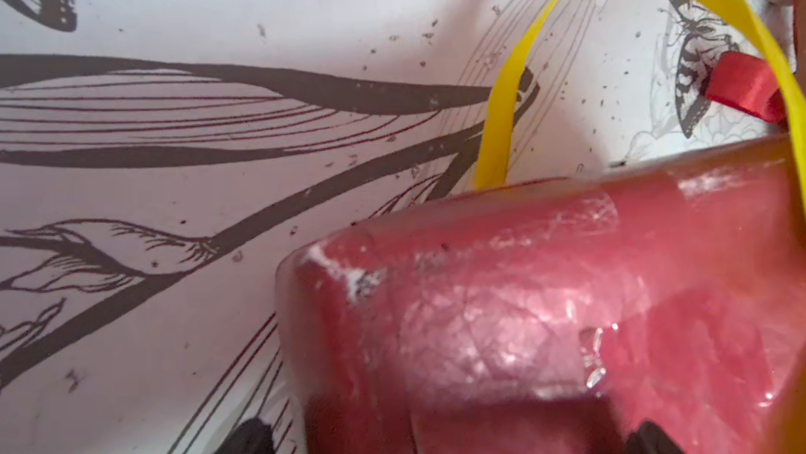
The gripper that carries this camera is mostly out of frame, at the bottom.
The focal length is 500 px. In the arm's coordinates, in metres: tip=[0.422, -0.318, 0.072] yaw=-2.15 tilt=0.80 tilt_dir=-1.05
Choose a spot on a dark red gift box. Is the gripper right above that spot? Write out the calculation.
Dark red gift box: pixel (497, 325)
Going straight down, the gripper lands at: (451, 449)
Offset right in the image ~ 0.000 m
Offset up in the image ~ 0.022 m
Image right, in the arm's axes = (cos(yaw), sin(yaw)) = (cos(-2.15), sin(-2.15)) = (-0.547, -0.837)
Image up, in the arm's axes = (-sin(yaw), cos(yaw)) = (0.837, -0.547)
Move = offset right * image right + offset up * image up = 0.000 * (-0.547, -0.837) + 0.022 * (0.837, -0.547) = (0.018, -0.012) m
Goal = tip + move = (0.422, -0.318) + (0.018, -0.012) = (0.440, -0.330) m
Length of the move = sqrt(0.018**2 + (-0.012)**2) = 0.022 m
Lined up (within 0.02 m)? 0.022 >= 0.02, so no
